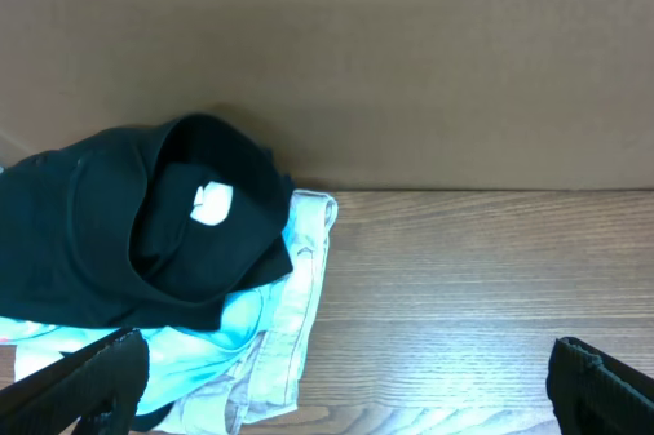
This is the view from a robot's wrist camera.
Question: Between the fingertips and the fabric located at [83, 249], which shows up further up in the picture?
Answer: the fabric located at [83, 249]

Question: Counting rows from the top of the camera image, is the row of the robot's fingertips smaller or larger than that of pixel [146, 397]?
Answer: smaller

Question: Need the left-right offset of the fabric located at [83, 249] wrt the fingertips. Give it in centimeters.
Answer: 17 to the left

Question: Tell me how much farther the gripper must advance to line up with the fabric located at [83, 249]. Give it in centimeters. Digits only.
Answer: 16

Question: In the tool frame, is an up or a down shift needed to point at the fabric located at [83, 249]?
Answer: down

